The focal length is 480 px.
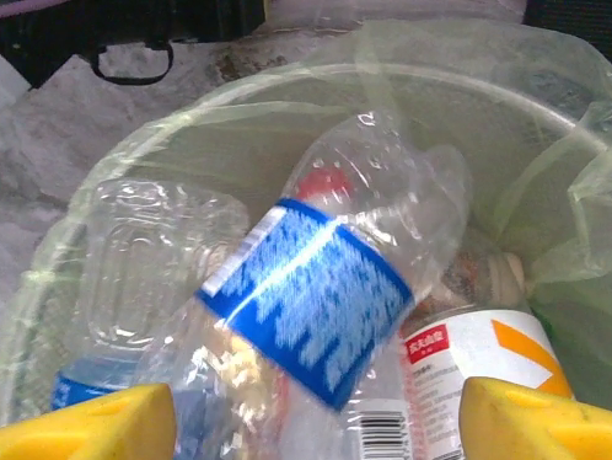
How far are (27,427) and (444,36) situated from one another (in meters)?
0.162

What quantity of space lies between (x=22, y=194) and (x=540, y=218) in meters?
0.600

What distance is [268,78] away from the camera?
0.189m

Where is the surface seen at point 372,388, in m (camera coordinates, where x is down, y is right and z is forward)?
(0.055, 0.024, 0.169)

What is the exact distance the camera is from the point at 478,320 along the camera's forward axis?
0.192 meters

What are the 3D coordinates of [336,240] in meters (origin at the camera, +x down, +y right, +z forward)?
(0.003, 0.009, 0.140)

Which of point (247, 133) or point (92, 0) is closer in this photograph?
point (247, 133)

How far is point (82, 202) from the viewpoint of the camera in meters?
0.203

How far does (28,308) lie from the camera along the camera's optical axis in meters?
0.197

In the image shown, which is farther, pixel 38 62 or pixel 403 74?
pixel 38 62

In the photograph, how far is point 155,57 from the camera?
581 millimetres

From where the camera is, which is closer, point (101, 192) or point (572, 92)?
point (572, 92)

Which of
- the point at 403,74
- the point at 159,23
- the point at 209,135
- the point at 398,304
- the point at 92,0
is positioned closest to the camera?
the point at 398,304

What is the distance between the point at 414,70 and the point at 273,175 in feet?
0.310

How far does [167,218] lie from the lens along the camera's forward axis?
0.601 ft

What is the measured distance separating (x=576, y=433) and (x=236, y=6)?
46.9cm

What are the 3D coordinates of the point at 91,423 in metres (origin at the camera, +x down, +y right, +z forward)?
(0.030, -0.033, 0.074)

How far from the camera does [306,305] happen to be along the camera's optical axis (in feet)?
0.435

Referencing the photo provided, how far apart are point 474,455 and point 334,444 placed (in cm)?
7.9

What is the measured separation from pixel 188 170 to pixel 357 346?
0.396 feet

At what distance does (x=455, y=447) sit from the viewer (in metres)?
0.172

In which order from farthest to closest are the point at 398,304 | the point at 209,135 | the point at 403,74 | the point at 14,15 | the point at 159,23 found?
the point at 159,23, the point at 14,15, the point at 209,135, the point at 403,74, the point at 398,304

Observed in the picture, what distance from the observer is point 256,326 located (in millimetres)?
131
